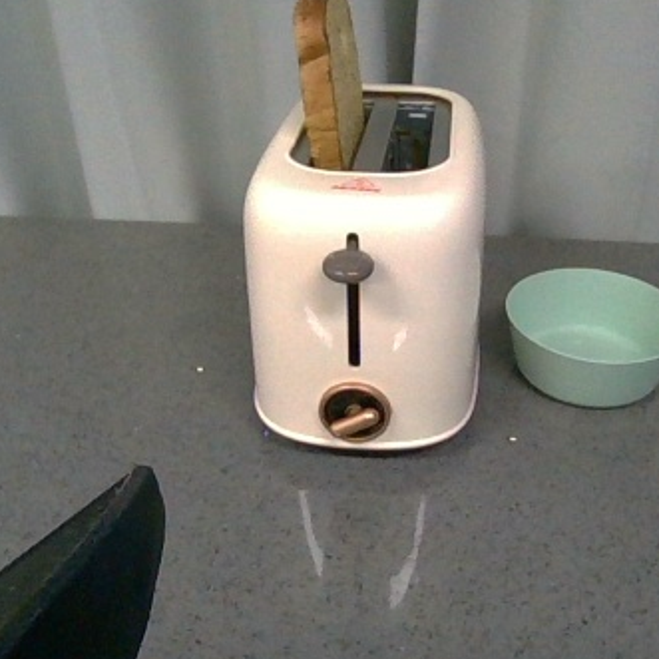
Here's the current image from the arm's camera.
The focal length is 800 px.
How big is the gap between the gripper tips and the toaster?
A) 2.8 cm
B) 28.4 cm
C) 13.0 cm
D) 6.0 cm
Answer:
B
